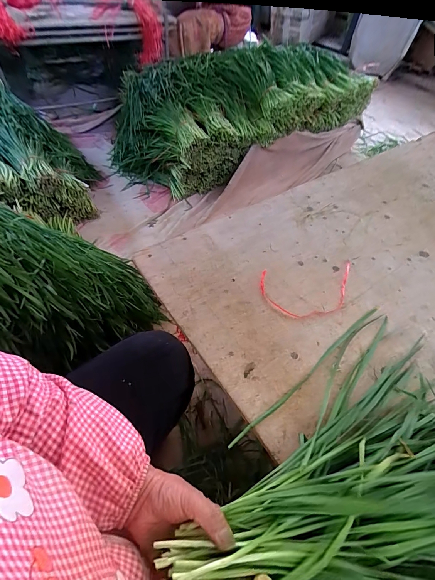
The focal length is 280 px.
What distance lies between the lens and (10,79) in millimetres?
1209

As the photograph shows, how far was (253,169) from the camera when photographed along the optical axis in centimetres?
124.1

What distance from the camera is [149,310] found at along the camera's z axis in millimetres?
833

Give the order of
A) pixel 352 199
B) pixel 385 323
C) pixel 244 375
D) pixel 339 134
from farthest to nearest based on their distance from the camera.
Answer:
pixel 339 134
pixel 352 199
pixel 385 323
pixel 244 375

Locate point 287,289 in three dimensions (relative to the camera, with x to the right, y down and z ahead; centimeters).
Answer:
(12.7, -0.2, 51.3)

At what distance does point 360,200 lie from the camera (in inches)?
26.74

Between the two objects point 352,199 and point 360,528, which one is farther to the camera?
point 352,199

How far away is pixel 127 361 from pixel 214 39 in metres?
1.774

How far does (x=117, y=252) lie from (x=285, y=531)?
0.949 m

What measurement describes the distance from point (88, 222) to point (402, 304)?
1.048 meters

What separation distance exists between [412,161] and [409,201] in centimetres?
21.8

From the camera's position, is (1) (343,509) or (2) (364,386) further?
(2) (364,386)

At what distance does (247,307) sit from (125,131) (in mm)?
1160

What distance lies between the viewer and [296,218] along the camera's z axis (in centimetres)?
62.6

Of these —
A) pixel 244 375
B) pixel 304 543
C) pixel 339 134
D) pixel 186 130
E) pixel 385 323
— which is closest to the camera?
pixel 304 543

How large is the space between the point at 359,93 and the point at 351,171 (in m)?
0.786

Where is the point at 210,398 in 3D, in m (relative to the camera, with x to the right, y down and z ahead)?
(-0.019, 0.291, 0.759)

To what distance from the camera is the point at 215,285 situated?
0.503 metres

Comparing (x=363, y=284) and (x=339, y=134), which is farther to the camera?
(x=339, y=134)

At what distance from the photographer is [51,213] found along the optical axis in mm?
970

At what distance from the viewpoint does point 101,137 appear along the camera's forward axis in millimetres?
1424

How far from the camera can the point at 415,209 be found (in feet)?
2.230

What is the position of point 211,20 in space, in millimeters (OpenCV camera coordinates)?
(-27, -1293, 1362)
